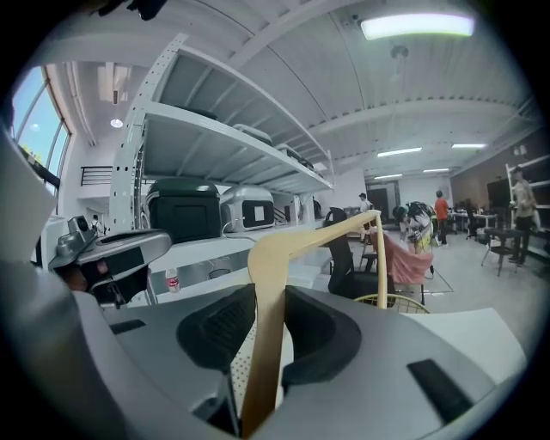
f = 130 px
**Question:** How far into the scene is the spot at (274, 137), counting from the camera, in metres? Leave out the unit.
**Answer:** 1.10

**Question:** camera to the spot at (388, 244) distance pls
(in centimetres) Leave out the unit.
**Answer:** 108

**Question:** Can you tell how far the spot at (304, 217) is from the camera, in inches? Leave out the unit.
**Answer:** 80

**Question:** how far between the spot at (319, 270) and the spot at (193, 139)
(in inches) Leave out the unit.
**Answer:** 48

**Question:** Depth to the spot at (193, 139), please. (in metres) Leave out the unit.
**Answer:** 0.44

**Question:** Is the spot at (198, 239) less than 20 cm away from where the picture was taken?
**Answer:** No

